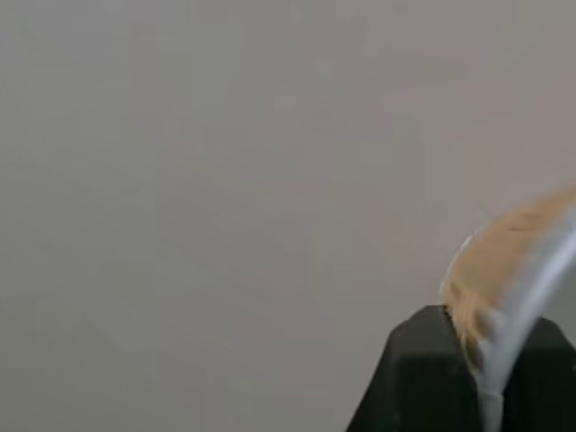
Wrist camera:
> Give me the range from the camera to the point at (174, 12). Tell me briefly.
Its depth is about 15.1 cm.
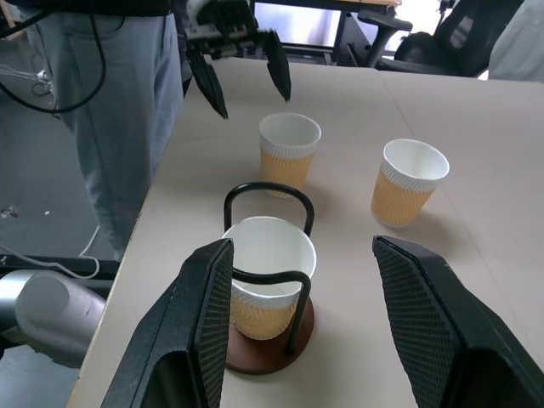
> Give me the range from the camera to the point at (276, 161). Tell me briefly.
Its depth is about 38.3 cm.
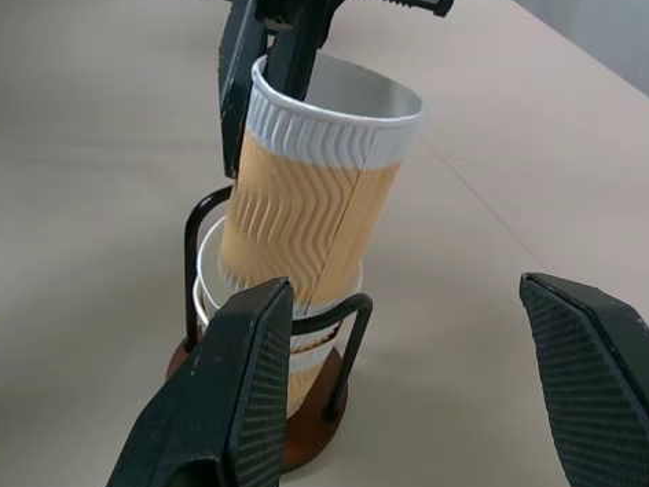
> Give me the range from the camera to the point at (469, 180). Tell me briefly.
Its depth is about 48.8 cm.
